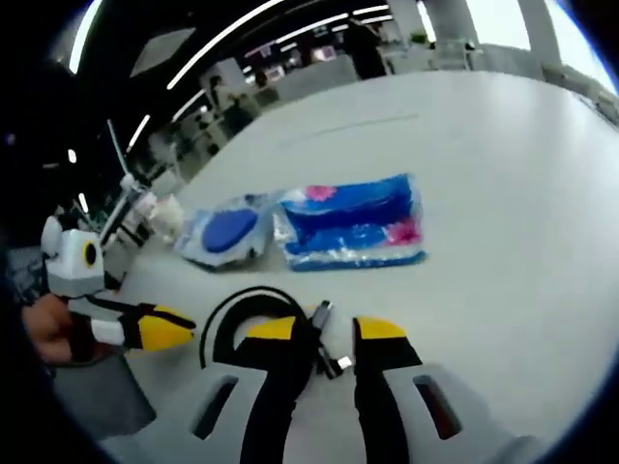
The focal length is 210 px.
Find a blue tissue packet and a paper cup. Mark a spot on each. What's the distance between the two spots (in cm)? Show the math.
Blue tissue packet: at (353, 232), depth ≈ 17.9 cm
Paper cup: at (169, 215), depth ≈ 28.6 cm
Gap across the image ≈ 28.8 cm
Depth gap = 28.6 - 17.9 = 10.7 cm
Distance = √(gap across the image² + depth gap²) = √(28.8² + 10.7²) = 30.7 cm
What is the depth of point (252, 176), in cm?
38.9
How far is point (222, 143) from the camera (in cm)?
362.2
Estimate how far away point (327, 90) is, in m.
0.852
